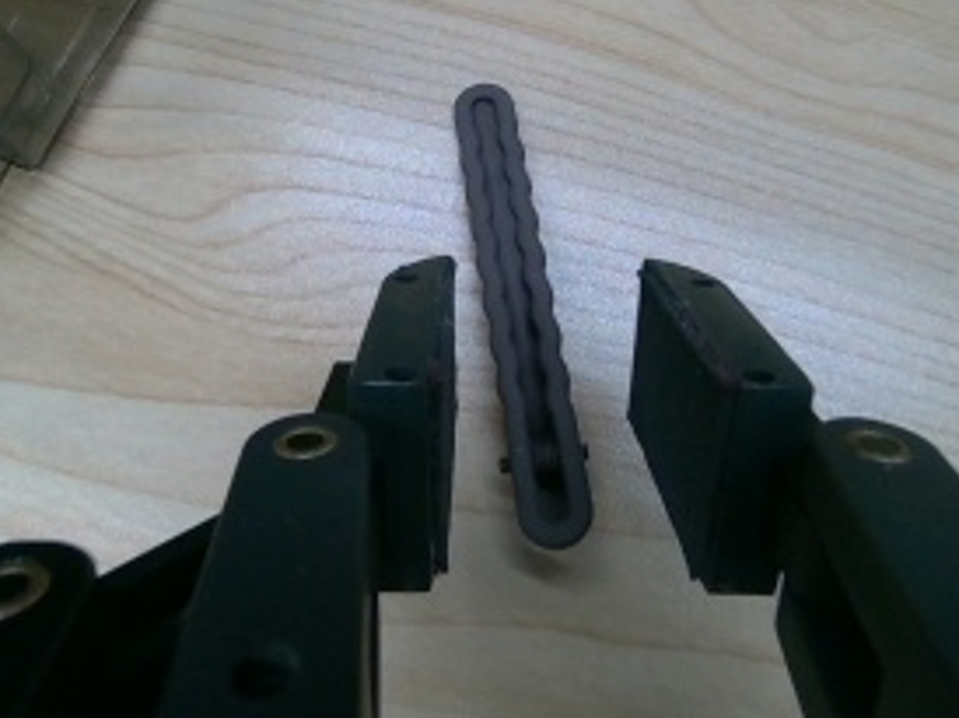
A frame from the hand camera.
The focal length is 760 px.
1. Would you mind estimating how wide the dark grey ribbed strip is?
about 1.1 cm
